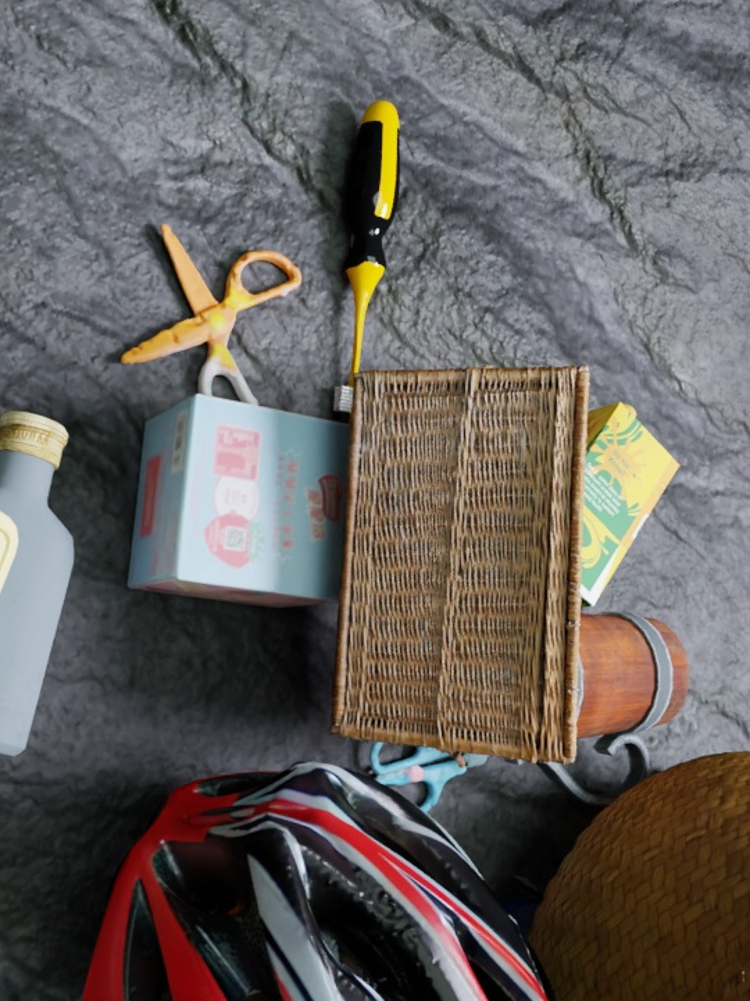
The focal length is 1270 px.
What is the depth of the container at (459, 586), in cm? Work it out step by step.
Opposite edges: (467, 368), (454, 751)
Real size ~ 19.2 cm
Size in the image = sqrt((467 - 454)**2 + (751 - 368)**2) = 383 px
Distance from the camera = focal length * real size / size in the image = 1270 * 19.2 / 383 = 63.7 cm
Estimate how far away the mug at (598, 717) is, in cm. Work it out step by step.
Opposite edges: (645, 618), (588, 806)
Real size ~ 11.3 cm
Size in the image = sqrt((645 - 588)**2 + (806 - 618)**2) = 196 px
Distance from the camera = focal length * real size / size in the image = 1270 * 11.3 / 196 = 73.2 cm
